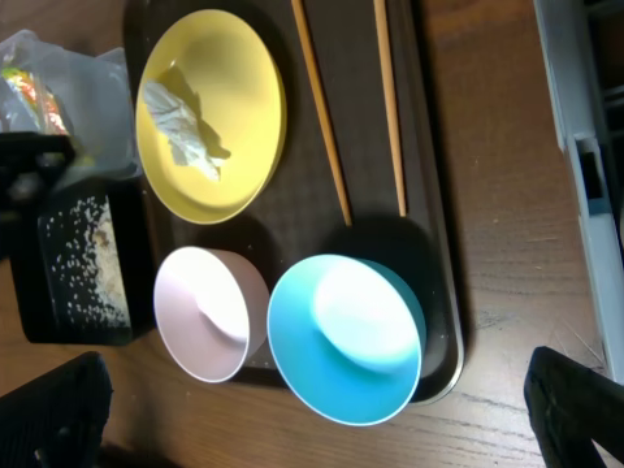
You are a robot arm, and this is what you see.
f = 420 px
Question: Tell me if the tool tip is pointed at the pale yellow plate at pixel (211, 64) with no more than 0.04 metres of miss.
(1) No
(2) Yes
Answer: 1

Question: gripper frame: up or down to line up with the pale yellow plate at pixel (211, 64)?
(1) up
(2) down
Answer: 1

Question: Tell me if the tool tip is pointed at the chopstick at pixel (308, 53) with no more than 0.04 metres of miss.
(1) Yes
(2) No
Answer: 2

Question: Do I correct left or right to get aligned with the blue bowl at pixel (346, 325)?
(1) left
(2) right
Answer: 2

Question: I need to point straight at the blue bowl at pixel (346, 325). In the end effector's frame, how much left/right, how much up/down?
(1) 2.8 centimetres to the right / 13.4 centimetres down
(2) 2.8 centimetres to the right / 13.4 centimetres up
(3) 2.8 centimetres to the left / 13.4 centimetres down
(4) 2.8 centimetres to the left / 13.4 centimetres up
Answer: 1

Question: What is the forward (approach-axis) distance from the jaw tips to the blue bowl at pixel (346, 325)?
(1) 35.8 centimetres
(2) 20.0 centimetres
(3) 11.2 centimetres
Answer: 2

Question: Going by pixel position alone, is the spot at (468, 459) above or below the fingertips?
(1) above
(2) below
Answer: 2

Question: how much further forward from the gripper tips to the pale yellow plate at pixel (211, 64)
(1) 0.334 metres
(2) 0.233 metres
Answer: 1

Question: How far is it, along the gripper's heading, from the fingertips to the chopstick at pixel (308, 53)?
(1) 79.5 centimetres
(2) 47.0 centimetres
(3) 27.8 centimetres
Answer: 3

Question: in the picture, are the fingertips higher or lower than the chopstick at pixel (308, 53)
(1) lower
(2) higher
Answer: 1

